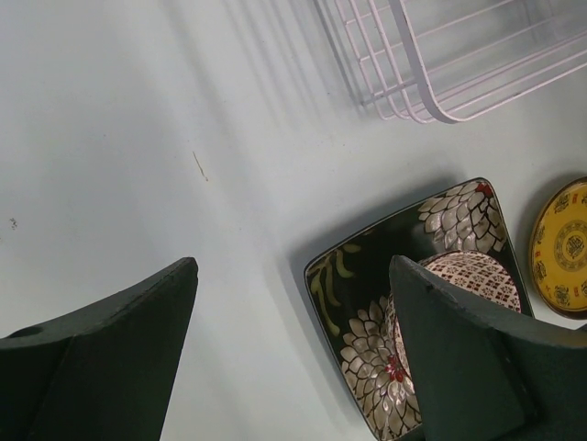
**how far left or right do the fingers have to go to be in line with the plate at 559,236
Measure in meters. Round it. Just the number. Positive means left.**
-0.28

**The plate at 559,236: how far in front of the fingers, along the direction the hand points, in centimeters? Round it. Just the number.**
14

